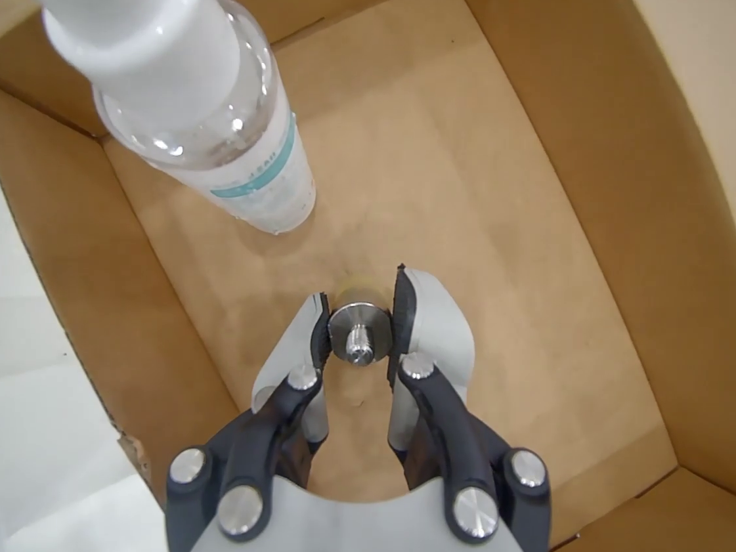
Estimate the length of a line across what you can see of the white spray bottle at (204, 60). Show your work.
Actual size ≈ 3.9 cm
Edges: (106, 125), (258, 25)
Size in pixels = √((258 - 106)² + (125 - 25)²) = 182 px
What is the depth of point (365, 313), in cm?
10.9
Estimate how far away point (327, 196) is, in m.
0.15
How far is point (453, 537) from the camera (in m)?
0.05
